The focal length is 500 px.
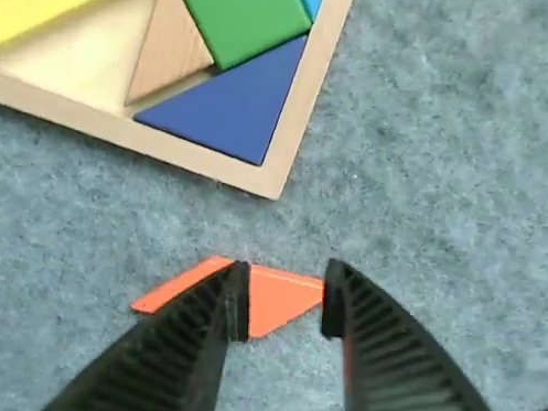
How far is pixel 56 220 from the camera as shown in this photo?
0.595ft

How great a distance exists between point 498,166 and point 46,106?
0.16m

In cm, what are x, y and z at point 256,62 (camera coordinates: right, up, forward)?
(-0.6, 4.8, 16.5)

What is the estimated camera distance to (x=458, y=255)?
18.8cm

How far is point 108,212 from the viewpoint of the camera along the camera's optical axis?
7.14 inches

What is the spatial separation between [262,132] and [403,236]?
66 mm

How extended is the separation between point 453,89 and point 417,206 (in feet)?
0.14

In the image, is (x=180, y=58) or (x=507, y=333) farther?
(x=507, y=333)

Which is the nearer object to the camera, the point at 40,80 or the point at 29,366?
the point at 40,80

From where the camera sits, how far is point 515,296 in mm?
193

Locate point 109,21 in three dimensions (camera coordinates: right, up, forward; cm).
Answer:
(-5.5, 6.2, 16.7)

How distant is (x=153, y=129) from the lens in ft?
0.56

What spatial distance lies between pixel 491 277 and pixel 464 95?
0.229 feet

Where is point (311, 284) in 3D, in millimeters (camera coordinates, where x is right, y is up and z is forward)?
(14, -29, 180)

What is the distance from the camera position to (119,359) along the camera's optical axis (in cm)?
9.0

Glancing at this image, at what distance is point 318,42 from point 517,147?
84 mm

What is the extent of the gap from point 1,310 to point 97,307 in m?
0.04

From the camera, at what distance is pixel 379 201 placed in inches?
7.25

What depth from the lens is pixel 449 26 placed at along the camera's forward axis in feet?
0.57

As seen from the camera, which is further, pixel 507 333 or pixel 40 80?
pixel 507 333

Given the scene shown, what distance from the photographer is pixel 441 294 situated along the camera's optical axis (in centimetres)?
19.1
